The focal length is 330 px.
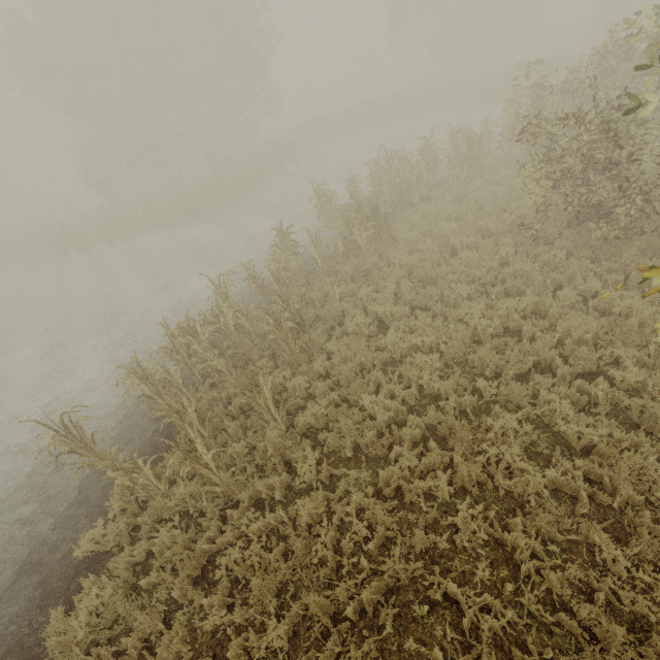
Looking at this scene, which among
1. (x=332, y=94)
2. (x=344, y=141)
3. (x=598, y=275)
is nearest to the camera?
(x=598, y=275)

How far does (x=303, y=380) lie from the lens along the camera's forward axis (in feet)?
22.7

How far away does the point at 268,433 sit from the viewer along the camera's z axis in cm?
577

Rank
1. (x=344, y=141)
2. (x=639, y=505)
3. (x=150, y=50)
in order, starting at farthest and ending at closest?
1. (x=344, y=141)
2. (x=150, y=50)
3. (x=639, y=505)

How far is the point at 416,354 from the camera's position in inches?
273

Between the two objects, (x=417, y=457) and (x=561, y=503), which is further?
(x=417, y=457)

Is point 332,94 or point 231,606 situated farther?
point 332,94

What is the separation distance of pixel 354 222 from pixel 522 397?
263 inches

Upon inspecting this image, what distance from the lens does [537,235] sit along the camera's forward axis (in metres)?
7.84

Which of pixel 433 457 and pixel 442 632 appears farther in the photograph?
pixel 433 457

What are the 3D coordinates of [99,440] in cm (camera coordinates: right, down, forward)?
(-556, 267, 796)

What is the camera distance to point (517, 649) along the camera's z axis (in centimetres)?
330

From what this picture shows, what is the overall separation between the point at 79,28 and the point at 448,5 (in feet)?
95.3

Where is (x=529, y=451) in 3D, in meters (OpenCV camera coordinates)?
(3.05, 1.85, 5.04)

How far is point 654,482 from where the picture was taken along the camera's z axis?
13.9 feet

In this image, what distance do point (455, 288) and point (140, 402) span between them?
8478 millimetres

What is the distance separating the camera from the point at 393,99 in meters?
27.5

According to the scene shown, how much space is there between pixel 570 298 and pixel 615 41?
951 cm

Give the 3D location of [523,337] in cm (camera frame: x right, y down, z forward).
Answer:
(392, 16, 668)

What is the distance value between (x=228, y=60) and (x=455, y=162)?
51.3ft

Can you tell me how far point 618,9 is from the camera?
78.2 feet

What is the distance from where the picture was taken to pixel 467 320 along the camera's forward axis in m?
6.97

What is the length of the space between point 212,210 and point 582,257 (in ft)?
66.7
